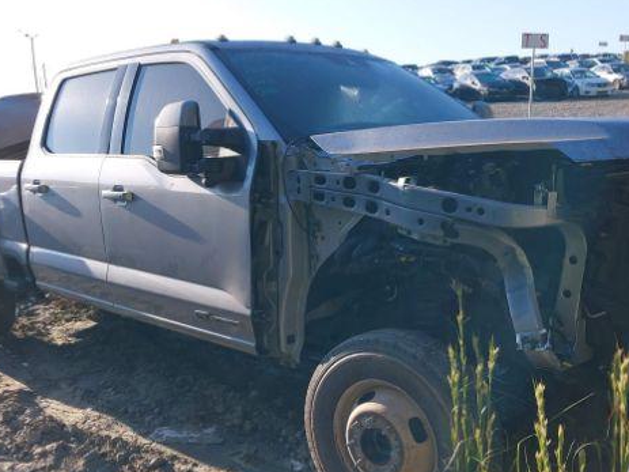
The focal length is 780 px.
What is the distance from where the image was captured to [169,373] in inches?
208

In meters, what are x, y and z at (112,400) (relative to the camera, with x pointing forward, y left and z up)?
(4.94, 1.28, -1.04)

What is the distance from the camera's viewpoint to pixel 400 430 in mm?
2998

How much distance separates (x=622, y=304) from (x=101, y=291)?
2989 mm

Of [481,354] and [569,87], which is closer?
[481,354]

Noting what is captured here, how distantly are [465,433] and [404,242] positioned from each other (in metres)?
0.95

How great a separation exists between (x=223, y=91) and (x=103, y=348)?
9.35ft

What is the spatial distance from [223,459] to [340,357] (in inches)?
48.1

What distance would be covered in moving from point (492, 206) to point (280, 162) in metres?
1.08

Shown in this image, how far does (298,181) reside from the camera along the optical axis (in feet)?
11.2

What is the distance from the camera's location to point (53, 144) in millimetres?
5199

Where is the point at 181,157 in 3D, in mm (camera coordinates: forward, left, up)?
(3586, 603, 356)

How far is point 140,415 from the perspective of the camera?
4.66 metres

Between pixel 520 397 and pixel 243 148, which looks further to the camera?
pixel 243 148

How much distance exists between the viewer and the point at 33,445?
427 cm

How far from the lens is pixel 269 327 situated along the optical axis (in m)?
3.64

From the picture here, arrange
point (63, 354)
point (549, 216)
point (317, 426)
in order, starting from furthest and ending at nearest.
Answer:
point (63, 354) > point (317, 426) > point (549, 216)

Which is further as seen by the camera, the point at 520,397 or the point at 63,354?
the point at 63,354

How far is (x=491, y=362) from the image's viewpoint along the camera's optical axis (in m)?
2.40

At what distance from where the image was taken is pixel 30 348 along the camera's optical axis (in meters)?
6.10

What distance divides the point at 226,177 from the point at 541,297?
1518 millimetres

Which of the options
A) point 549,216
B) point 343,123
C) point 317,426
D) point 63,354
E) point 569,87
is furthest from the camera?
point 569,87

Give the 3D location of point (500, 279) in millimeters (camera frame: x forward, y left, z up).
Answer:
(3070, -732, -171)
